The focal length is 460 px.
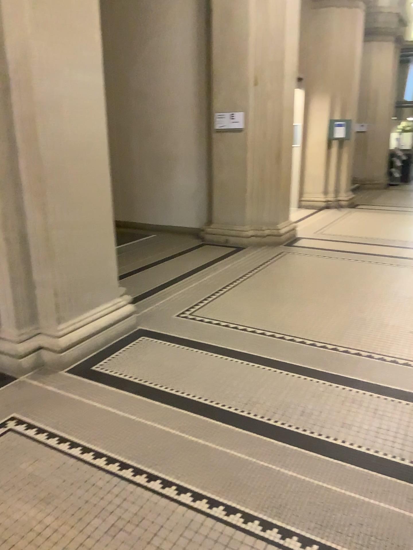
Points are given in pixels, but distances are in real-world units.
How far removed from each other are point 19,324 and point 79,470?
135 cm

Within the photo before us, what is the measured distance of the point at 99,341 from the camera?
11.1ft

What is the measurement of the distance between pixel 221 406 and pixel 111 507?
2.95ft

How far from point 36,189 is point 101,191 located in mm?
487

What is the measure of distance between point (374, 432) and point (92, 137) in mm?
2517

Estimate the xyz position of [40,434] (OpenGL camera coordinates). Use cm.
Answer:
(-86, -87, -240)

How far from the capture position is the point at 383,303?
13.7 ft

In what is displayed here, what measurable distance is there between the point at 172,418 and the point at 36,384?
37.1 inches

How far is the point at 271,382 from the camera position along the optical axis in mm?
2918

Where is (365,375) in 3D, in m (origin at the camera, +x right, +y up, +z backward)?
(1.03, -0.69, -2.95)

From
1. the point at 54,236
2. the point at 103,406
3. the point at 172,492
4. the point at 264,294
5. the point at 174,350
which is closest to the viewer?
the point at 172,492

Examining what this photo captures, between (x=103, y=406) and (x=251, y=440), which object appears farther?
(x=103, y=406)

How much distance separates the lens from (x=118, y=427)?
8.03 feet

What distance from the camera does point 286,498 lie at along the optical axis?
1.95 meters

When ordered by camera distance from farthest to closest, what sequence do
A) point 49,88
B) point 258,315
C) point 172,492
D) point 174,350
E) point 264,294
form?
point 264,294, point 258,315, point 174,350, point 49,88, point 172,492

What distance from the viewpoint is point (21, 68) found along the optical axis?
2709 mm

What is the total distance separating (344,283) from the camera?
473 cm

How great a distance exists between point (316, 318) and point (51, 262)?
220 centimetres

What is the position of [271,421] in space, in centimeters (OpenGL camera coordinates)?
(36, -83, -250)

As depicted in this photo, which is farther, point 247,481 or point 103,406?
point 103,406

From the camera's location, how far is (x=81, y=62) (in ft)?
9.69

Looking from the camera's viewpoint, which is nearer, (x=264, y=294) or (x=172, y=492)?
(x=172, y=492)

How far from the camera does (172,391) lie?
2816mm
